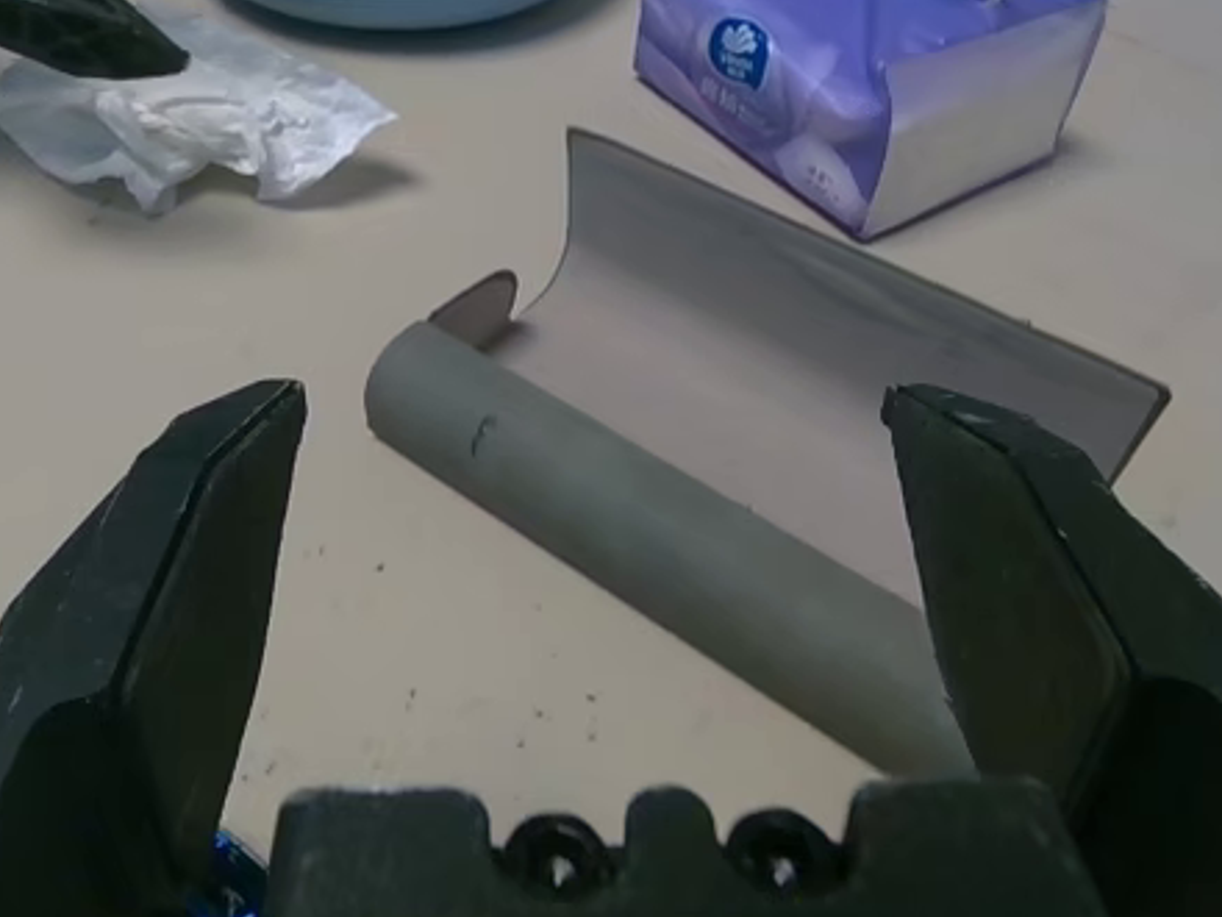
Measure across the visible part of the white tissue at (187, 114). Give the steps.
True span ≈ 6.3 cm
Edge pixels: (150, 213), (221, 26)
Span in pixels = √((221 − 150)² + (213 − 26)²) = 200 px
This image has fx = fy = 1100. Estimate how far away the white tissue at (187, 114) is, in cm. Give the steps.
Distance = focal length × true span ÷ span in pixels = 1100 × 6.3 ÷ 200 = 34.6 cm
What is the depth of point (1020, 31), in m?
0.325
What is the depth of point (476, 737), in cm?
21.3
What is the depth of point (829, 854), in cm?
6.0
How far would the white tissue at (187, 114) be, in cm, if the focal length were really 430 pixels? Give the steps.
Distance = focal length × true span ÷ span in pixels = 430 × 6.3 ÷ 200 = 13.5 cm
